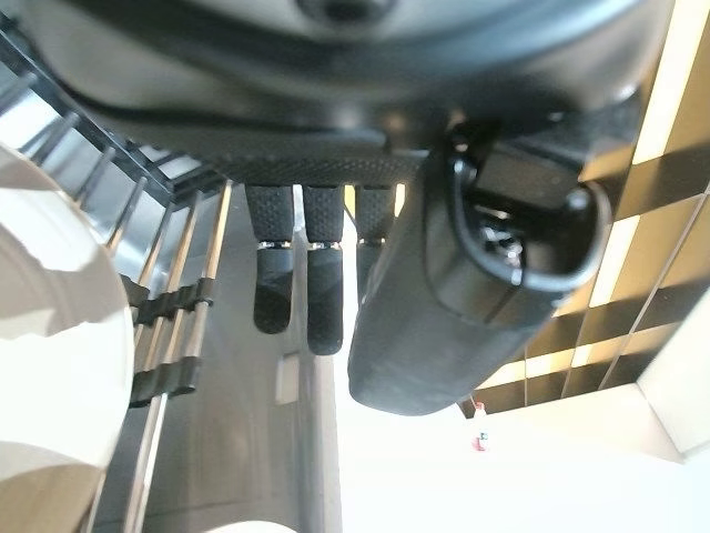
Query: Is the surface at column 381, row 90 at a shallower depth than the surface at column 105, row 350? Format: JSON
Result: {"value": true}
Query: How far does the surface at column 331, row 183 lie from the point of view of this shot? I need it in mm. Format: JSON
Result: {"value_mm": 102}
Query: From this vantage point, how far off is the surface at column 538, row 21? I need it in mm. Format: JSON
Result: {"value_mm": 40}
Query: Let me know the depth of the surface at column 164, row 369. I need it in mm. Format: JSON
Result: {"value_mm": 216}
